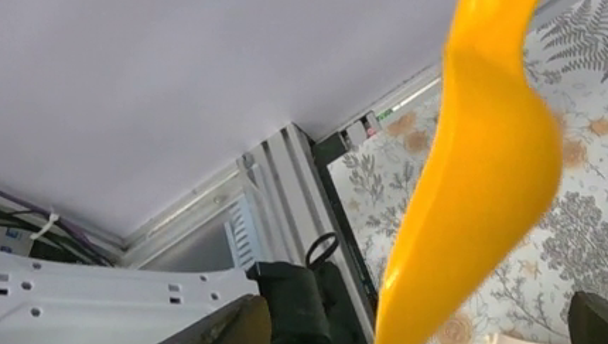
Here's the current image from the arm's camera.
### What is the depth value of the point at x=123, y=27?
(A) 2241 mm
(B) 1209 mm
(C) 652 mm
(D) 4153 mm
(C)

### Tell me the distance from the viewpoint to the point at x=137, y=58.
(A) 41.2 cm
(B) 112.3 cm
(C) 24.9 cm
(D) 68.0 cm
(D)

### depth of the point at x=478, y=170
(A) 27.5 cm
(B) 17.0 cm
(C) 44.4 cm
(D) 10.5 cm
(B)

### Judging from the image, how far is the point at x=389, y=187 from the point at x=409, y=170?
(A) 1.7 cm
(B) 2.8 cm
(B)

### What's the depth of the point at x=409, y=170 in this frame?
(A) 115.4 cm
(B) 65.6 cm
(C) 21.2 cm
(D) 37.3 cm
(B)

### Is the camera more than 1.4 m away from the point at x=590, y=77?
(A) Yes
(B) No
(B)

